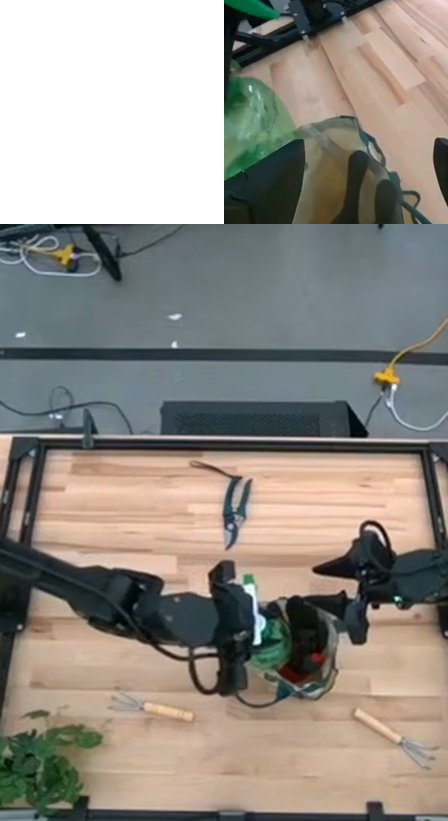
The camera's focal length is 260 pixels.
pixel [319, 92] vs pixel [438, 170], which is further away
=> Pixel [319, 92].
For pixel [377, 127] and pixel [266, 200], which is farther from the camera?
=> Pixel [377, 127].
What depth would a depth sensor at the camera report for pixel [226, 191]? [centimeters]
=> 6.4 cm.
please estimate depth for pixel [411, 150]
[centimeters]
=> 36.3 cm.
Please report the distance between the lens and pixel [342, 35]. [centimeters]
=> 60.3 cm.
